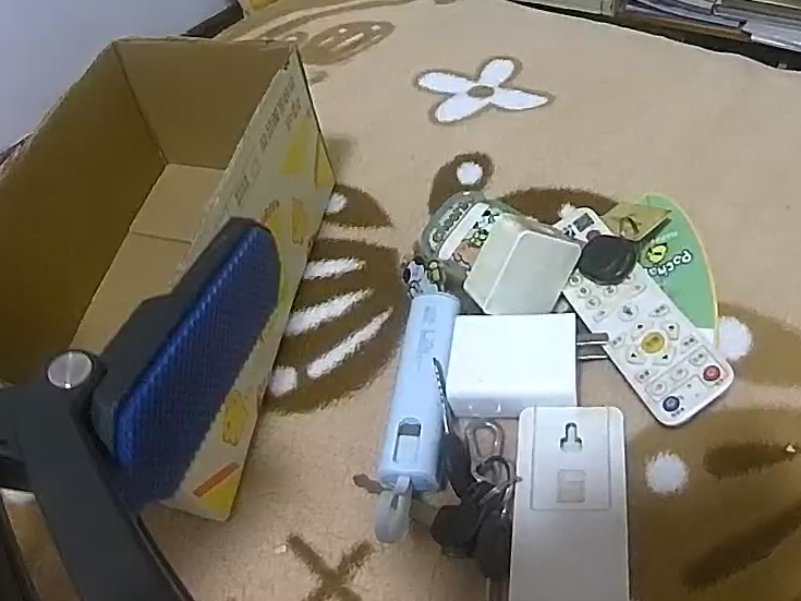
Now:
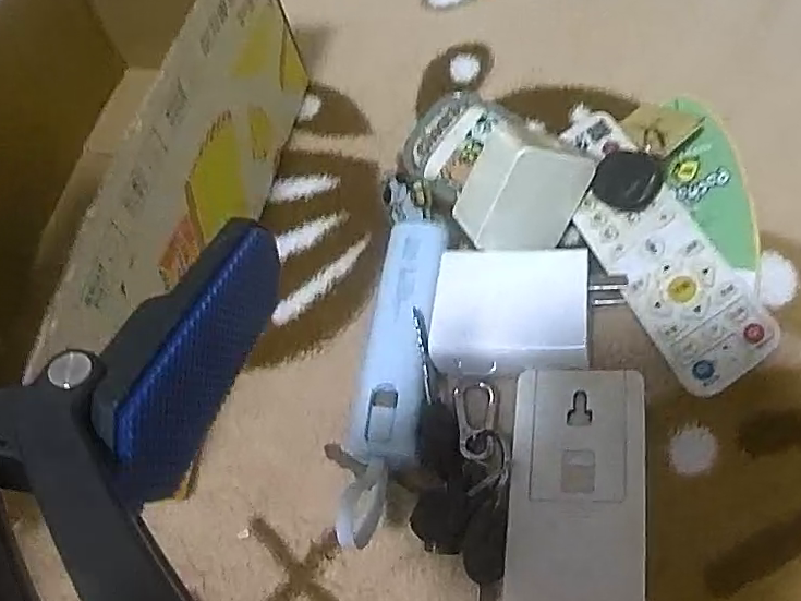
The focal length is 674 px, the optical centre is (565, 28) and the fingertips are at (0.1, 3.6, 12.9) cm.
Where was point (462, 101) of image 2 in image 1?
[470, 199]
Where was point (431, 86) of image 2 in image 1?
[441, 188]
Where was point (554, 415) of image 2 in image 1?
[550, 442]
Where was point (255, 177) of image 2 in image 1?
[294, 257]
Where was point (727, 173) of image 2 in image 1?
[690, 255]
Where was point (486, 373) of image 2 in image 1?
[492, 415]
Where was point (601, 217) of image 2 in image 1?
[586, 290]
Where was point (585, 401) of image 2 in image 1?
[575, 431]
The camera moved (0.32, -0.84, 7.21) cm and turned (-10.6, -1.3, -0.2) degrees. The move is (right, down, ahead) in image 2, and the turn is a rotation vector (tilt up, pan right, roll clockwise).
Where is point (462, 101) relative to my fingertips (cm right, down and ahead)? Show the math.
Same point in image 1: (470, 199)
Lens distortion: too large to triangulate
Depth ≈ 33.1 cm
Right of the camera = (x - centre x) · depth / focal length = (462 - 565) · 33.1 / 674 = -5.1 cm
Down from the camera = (y - centre y) · depth / focal length = (101 - 28) · 33.1 / 674 = 3.6 cm
From the fingertips = (right, down, depth) - fingertips = (-5.1, 3.6, 33.1) - (0.1, 3.6, 12.9) = (-5.2, 0.0, 20.2) cm
Between the fingers? no
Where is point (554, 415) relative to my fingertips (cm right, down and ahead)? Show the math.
Same point in image 1: (550, 442)
Lens distortion: too large to triangulate
Depth ≈ 22.3 cm
Right of the camera ≈ -0.4 cm
Down from the camera ≈ 14.5 cm
From the fingertips = (right, down, depth) - fingertips = (-0.4, 14.5, 22.3) - (0.1, 3.6, 12.9) = (-0.5, 10.9, 9.4) cm
Between the fingers? no
